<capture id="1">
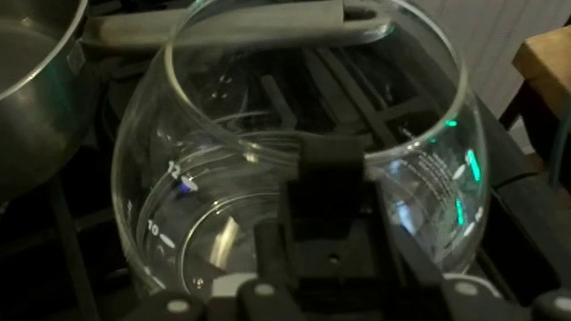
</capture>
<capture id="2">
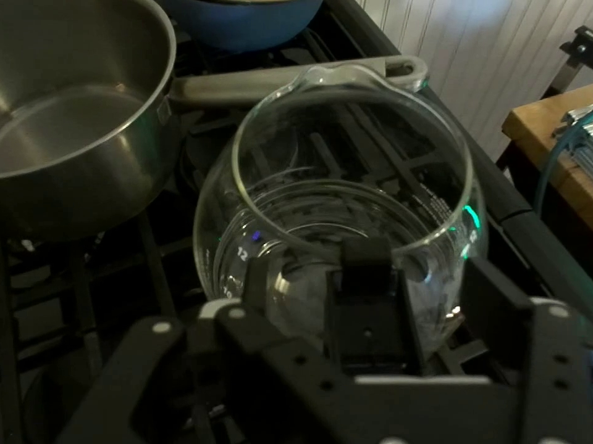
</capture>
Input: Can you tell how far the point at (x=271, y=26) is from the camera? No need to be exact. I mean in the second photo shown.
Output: Around 41 centimeters.
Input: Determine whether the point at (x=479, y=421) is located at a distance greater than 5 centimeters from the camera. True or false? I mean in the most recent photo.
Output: true
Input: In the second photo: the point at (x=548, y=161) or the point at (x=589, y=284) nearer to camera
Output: Pretty sure it's the point at (x=589, y=284).
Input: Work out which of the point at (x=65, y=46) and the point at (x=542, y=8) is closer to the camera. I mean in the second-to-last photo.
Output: The point at (x=65, y=46) is nearer the lens.
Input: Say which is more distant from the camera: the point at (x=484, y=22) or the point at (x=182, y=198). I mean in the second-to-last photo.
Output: The point at (x=484, y=22) is farther.
